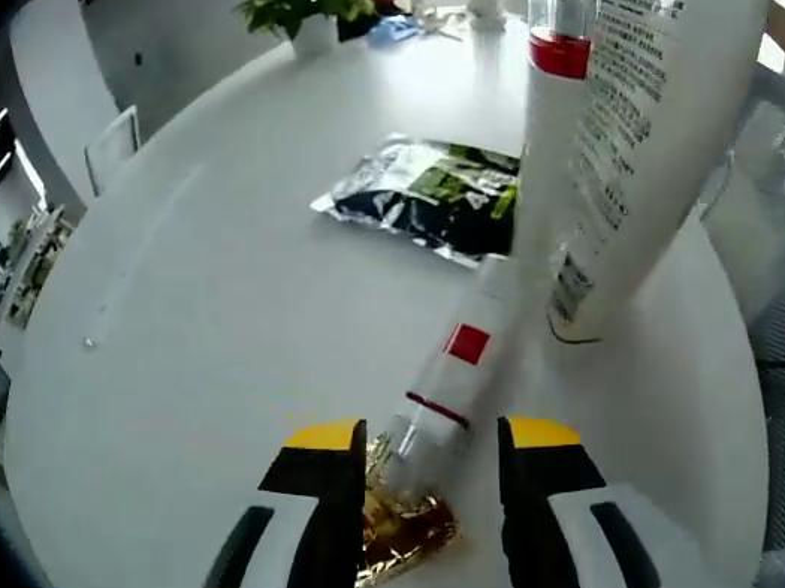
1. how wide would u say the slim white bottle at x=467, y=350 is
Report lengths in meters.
Approximately 0.028 m.
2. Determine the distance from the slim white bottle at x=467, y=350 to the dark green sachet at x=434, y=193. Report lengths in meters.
The distance is about 0.133 m.
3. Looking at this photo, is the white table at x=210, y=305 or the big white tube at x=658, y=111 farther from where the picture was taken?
The white table sits farther back.
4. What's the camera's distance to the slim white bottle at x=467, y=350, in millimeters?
Roughly 125 mm.
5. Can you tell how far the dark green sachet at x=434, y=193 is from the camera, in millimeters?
The camera is 221 mm from the dark green sachet at x=434, y=193.
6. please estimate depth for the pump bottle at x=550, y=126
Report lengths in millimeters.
94 mm.
